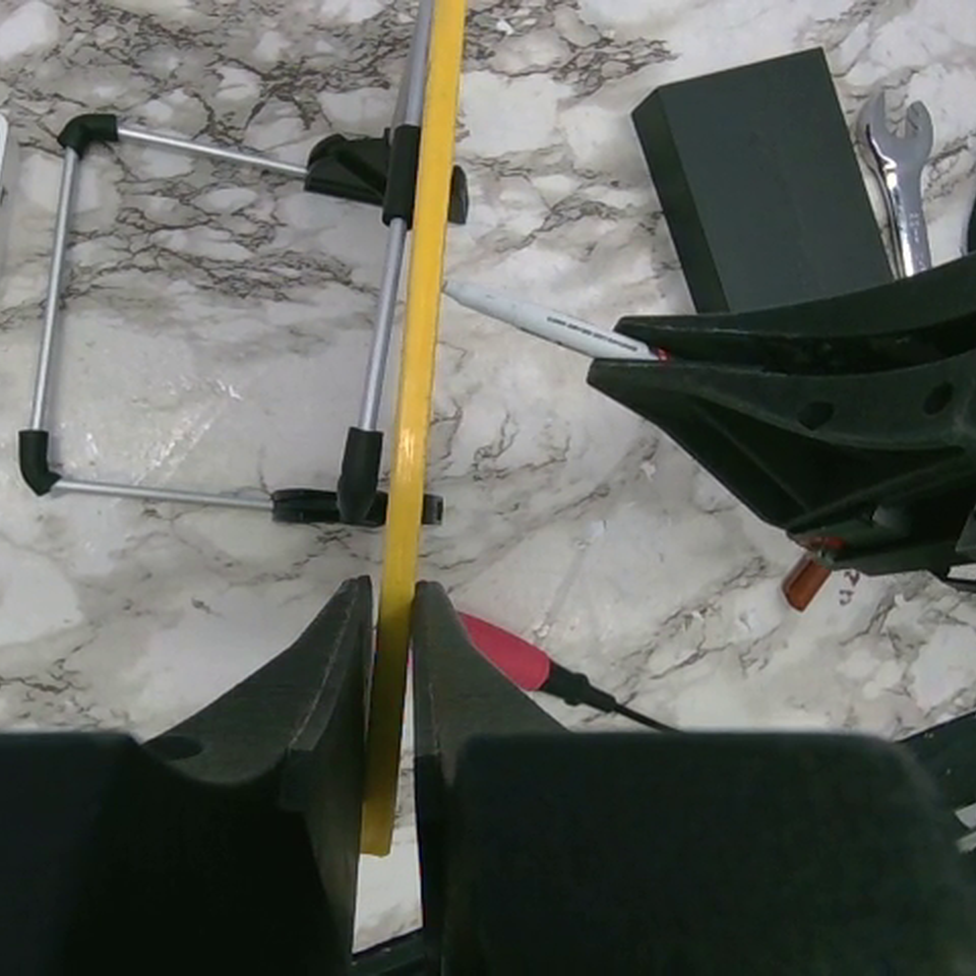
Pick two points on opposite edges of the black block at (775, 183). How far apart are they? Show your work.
Physical size ≈ 10.2 cm
Endpoints: (665, 219), (855, 158)
Size in the image = √((855 − 665)² + (219 − 158)²) = 200 px
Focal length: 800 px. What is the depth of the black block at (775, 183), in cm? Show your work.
Depth = focal length × physical size / size in the image = 800 × 10.2 / 200 = 40.8 cm
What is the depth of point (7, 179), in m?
0.314
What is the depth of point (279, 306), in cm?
34.8
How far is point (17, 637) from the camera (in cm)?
31.9
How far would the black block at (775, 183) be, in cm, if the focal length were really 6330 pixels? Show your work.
Depth = focal length × physical size / size in the image = 6330 × 10.2 / 200 = 322.8 cm
